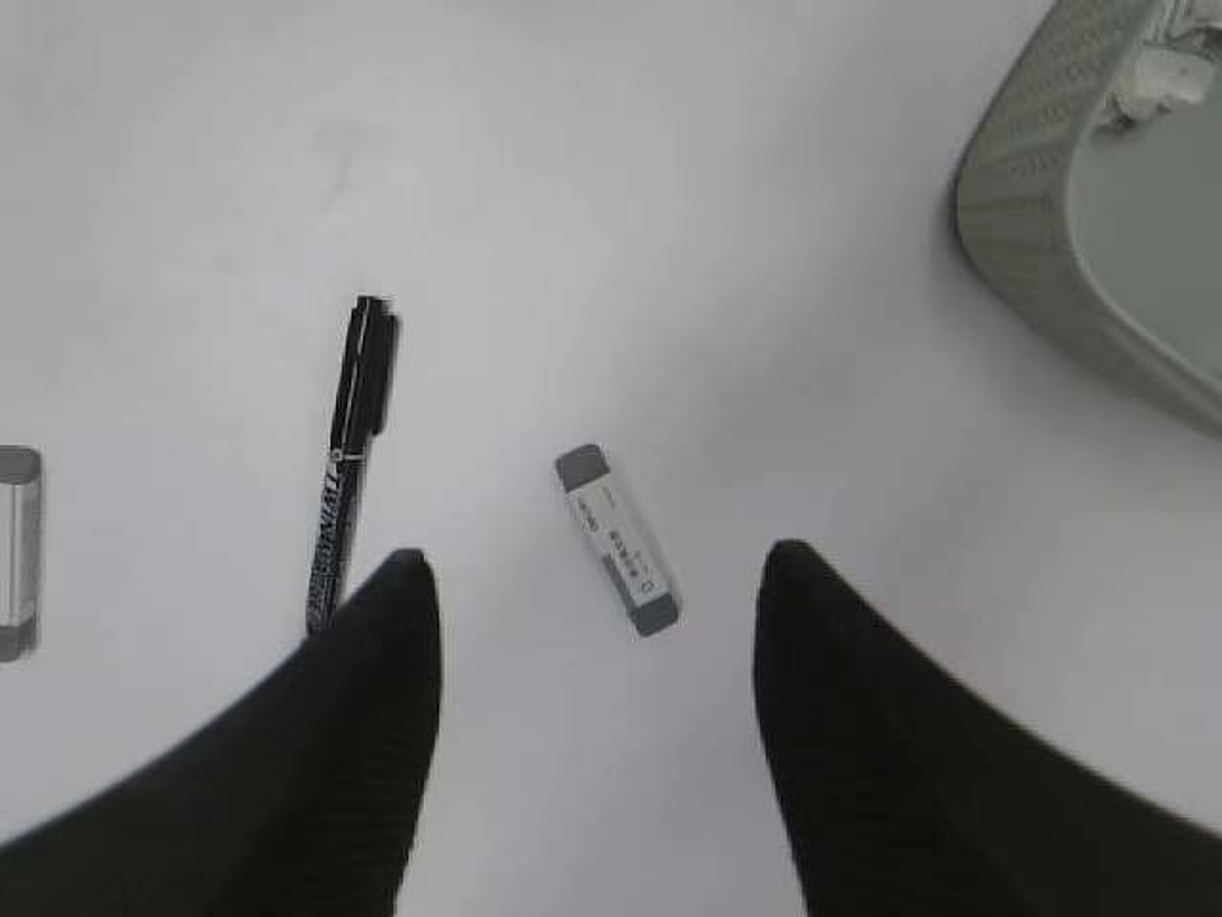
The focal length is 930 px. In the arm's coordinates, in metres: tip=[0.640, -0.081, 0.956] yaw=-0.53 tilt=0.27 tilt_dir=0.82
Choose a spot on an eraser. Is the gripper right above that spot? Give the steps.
Eraser: at (631, 558)
Spot straight below the gripper: (559, 411)
Error right in the image ≈ 0.022 m
Error up in the image ≈ -0.046 m
Image right, in the arm's axes = (cos(yaw), sin(yaw)) = (cos(-0.53), sin(-0.53)) = (0.863, -0.506)
Image up, in the arm's axes = (-sin(yaw), cos(yaw)) = (0.506, 0.863)
Move = error right × image right + error up × image up = 0.022 × (0.863, -0.506) + (-0.046) × (0.506, 0.863) = (-0.004, -0.051) m
Goal = tip + move = (0.640, -0.081) + (-0.004, -0.051) = (0.636, -0.132) m
Length of the move = √((-0.004)² + (-0.051)²) = 0.051 m
Lined up (within 0.02 m)? 0.051 ≥ 0.02, so no
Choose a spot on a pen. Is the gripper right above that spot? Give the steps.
Pen: at (363, 392)
Spot straight below the gripper: (559, 411)
Error right in the image ≈ -0.059 m
Error up in the image ≈ 0.008 m
Image right, in the arm's axes = (cos(yaw), sin(yaw)) = (cos(-0.53), sin(-0.53)) = (0.863, -0.506)
Image up, in the arm's axes = (-sin(yaw), cos(yaw)) = (0.506, 0.863)
Move = error right × image right + error up × image up = -0.059 × (0.863, -0.506) + 0.008 × (0.506, 0.863) = (-0.047, 0.037) m
Goal = tip + move = (0.640, -0.081) + (-0.047, 0.037) = (0.593, -0.044) m
Length of the move = √((-0.047)² + 0.037²) = 0.060 m
Lined up (within 0.02 m)? 0.060 ≥ 0.02, so no
